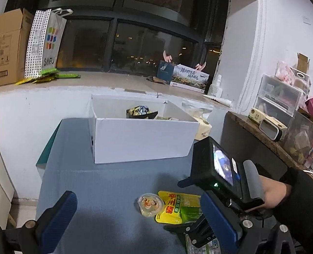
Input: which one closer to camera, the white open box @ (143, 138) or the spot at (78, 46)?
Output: The white open box @ (143, 138).
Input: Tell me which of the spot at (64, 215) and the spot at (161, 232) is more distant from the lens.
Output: The spot at (161, 232).
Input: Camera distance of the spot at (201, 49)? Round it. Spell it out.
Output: One hundred eleven centimetres.
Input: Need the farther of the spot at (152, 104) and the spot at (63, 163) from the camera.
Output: The spot at (152, 104).
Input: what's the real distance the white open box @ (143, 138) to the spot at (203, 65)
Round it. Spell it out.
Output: Eighty-nine centimetres.
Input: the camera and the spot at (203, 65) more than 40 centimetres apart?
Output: Yes.
